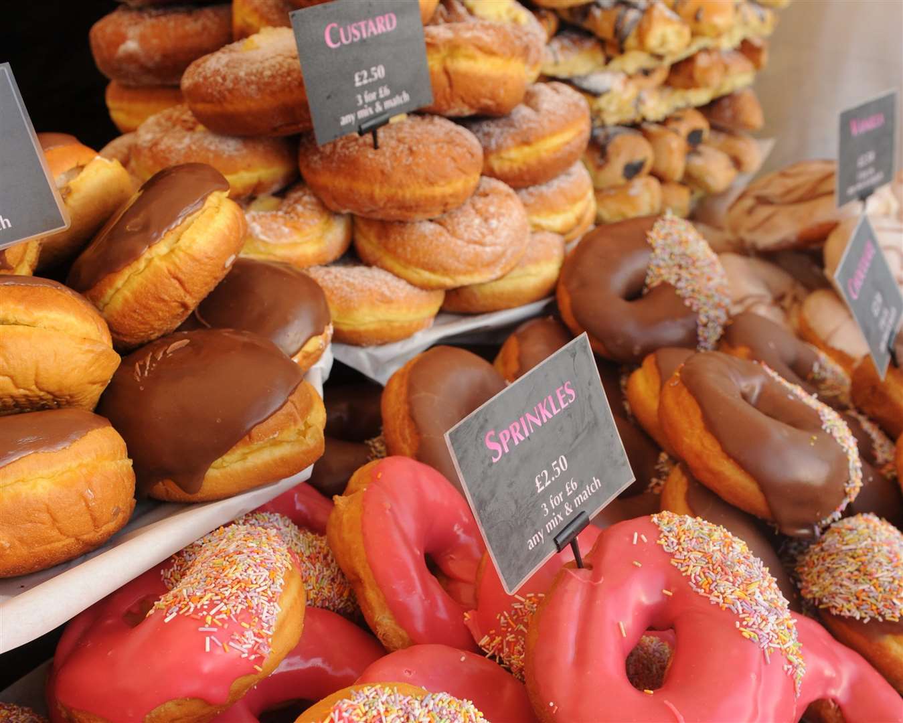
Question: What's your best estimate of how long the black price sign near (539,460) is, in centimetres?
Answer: I'd put the black price sign near (539,460) at 10.3 centimetres.

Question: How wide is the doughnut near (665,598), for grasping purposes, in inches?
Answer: About 3.9 inches.

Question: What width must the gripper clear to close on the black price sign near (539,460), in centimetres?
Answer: I'd put it at 7.1 centimetres.

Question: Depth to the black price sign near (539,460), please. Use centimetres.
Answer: I'd estimate 44.0 centimetres.

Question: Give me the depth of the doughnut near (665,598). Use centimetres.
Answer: 44.0 centimetres, roughly.

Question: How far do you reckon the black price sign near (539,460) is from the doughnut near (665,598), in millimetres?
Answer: About 73 millimetres.

